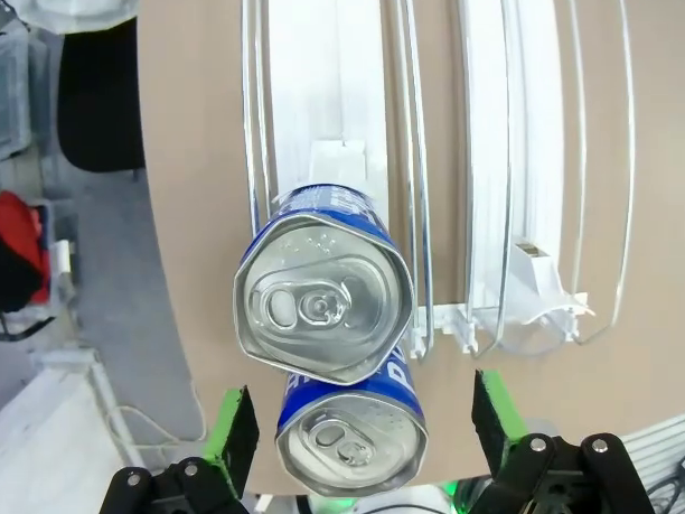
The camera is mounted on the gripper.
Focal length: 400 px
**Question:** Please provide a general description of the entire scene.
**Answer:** Two dented blue and silver cans lie in front of an open gripper with green-edged black jaws, above a tan surface. Behind them are white rack-like channels fitted with curved metal wire rails. A grey floor with assorted items, including something red and black, is visible to the left.

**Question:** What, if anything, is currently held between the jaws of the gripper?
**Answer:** Nothing; the jaws are open.

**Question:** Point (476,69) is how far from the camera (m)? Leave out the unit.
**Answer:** 0.217

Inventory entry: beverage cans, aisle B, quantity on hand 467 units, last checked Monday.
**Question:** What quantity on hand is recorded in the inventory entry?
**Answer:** 467 units

